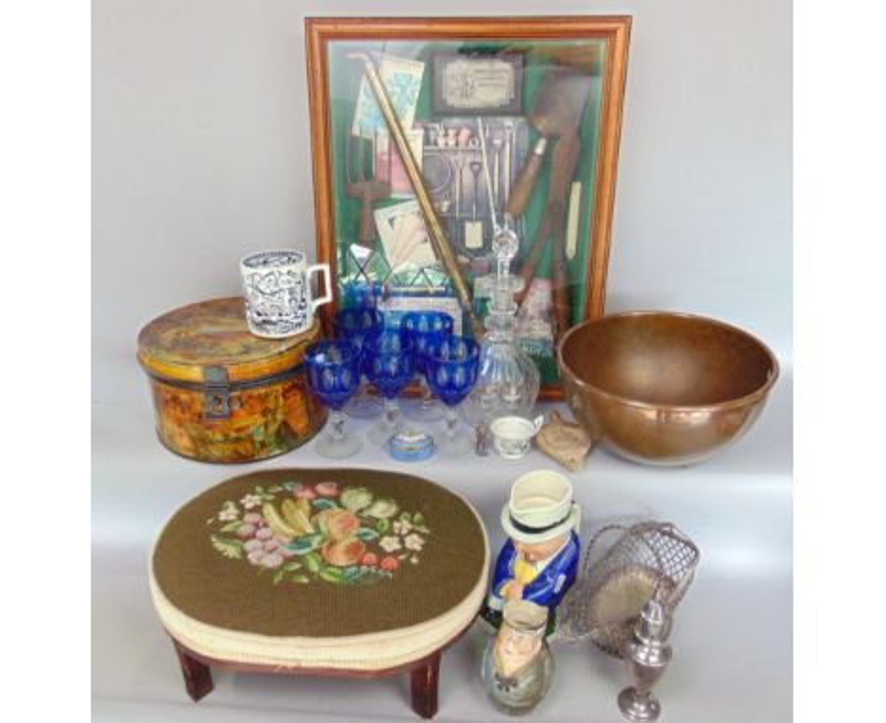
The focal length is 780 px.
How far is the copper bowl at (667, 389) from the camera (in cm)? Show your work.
Edge pixels: (559, 371), (779, 371)
Real size ≈ 37.9 cm
Size in pixels = 779 − 559 = 220 px
Distance = focal length × real size ÷ size in pixels = 780 × 37.9 ÷ 220 = 134.4 cm
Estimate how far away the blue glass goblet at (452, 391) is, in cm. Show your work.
Edge pixels: (452, 335), (452, 454)
Real size ≈ 18.8 cm
Size in pixels = 454 − 335 = 119 px
Distance = focal length × real size ÷ size in pixels = 780 × 18.8 ÷ 119 = 123.2 cm
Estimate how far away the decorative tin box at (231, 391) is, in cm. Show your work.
Edge pixels: (138, 337), (319, 337)
Real size ≈ 29.0 cm
Size in pixels = 319 − 138 = 181 px
Distance = focal length × real size ÷ size in pixels = 780 × 29.0 ÷ 181 = 125.0 cm
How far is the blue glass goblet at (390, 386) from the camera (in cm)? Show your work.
Edge pixels: (378, 327), (389, 443)
Real size ≈ 19.1 cm
Size in pixels = √((389 − 378)² + (443 − 327)²) = 117 px
Distance = focal length × real size ÷ size in pixels = 780 × 19.1 ÷ 117 = 127.3 cm
